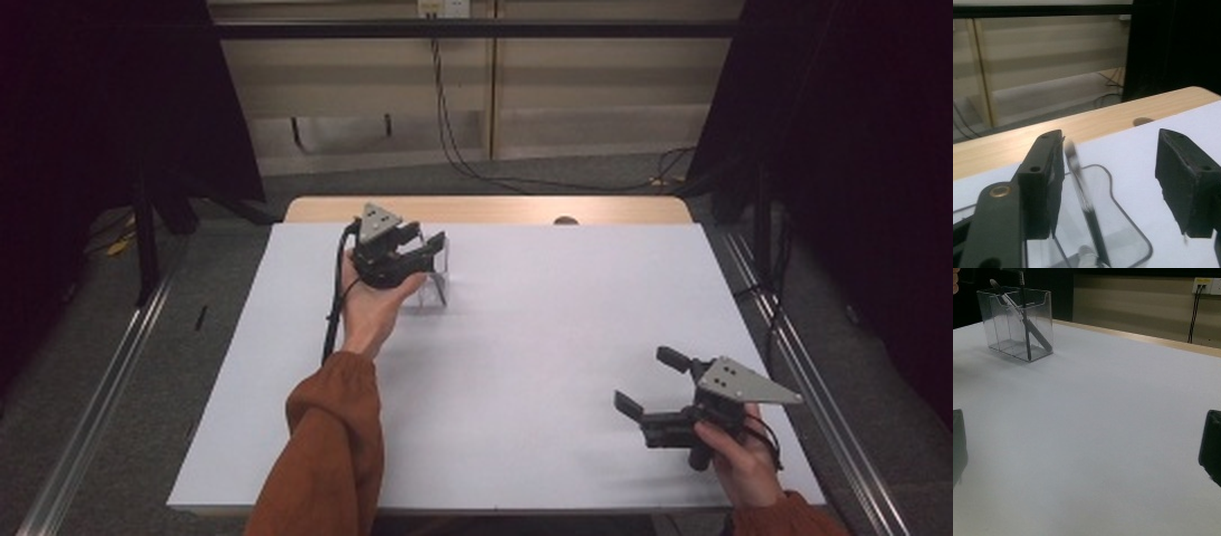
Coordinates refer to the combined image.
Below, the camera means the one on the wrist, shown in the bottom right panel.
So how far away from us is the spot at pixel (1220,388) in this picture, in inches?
12.5
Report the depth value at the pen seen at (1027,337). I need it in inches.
14.4
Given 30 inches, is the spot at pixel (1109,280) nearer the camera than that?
No.
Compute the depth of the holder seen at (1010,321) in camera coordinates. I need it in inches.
14.4
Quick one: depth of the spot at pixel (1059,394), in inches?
12.0
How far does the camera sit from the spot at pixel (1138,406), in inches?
11.1
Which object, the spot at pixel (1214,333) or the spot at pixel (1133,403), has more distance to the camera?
spot at pixel (1214,333)
